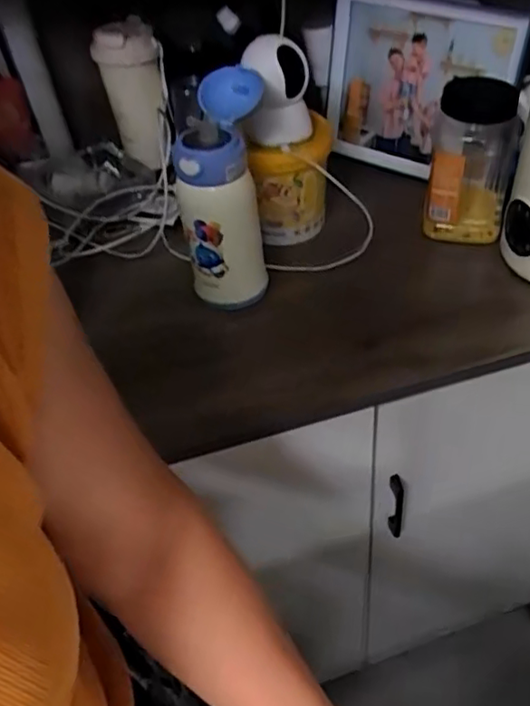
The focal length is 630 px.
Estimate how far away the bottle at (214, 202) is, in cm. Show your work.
Opposite edges: (221, 67), (226, 308)
Actual span ≈ 26.2 cm
Apparent span = sqrt((226 - 221)^2 + (308 - 67)^2) = 241 px
Depth = focal length * actual span / apparent span = 630 * 26.2 / 241 = 68.5 cm
